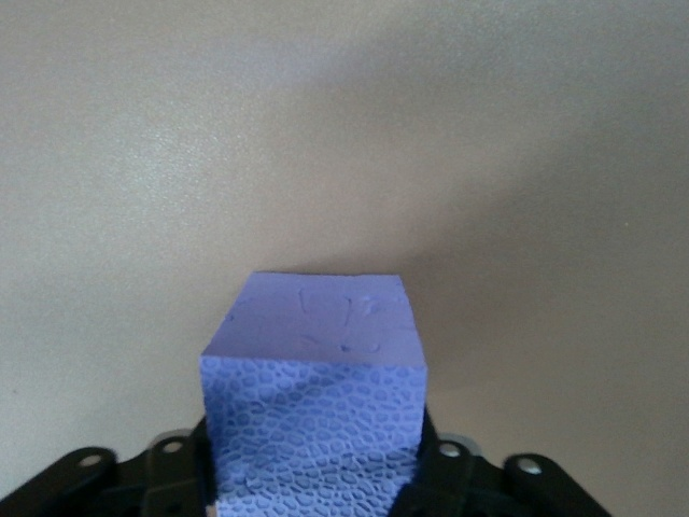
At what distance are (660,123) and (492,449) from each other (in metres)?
0.148

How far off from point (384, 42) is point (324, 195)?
0.055 meters

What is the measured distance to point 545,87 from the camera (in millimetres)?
141

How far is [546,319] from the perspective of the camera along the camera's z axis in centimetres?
16.8

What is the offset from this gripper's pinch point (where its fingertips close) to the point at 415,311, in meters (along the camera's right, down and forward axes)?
(0.037, -0.043, 0.003)

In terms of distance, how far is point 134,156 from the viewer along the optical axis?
0.149 m

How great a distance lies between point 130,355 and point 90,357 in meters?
0.017

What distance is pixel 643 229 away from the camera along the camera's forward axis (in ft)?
0.514

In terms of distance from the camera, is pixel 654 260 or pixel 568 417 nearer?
pixel 654 260

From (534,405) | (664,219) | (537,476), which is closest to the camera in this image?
(537,476)

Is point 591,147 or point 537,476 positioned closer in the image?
point 537,476

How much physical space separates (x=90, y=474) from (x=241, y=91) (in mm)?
120

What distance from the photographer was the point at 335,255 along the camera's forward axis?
16.0cm

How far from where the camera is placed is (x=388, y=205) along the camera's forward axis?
0.504 ft

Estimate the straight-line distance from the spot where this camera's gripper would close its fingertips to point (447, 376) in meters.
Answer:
0.056

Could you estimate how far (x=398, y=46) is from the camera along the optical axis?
0.137 meters

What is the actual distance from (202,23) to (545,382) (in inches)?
7.48

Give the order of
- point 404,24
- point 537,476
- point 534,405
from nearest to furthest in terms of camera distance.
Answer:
point 537,476 < point 404,24 < point 534,405

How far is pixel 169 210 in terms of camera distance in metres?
0.155

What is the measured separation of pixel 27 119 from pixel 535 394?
22.4cm

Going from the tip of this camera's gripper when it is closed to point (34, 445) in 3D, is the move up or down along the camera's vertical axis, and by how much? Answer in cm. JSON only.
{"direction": "down", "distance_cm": 2.1}

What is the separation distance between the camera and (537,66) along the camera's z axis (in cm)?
13.9

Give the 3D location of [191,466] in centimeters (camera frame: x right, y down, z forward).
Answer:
(-3.8, 5.0, 10.1)

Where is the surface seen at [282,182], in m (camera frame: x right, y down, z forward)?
(-0.024, -0.029, 0.151)

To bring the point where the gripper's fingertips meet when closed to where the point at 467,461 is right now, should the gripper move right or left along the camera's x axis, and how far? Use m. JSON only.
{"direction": "right", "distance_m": 0.042}

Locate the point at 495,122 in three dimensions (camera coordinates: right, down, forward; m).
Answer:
(0.051, -0.049, 0.145)
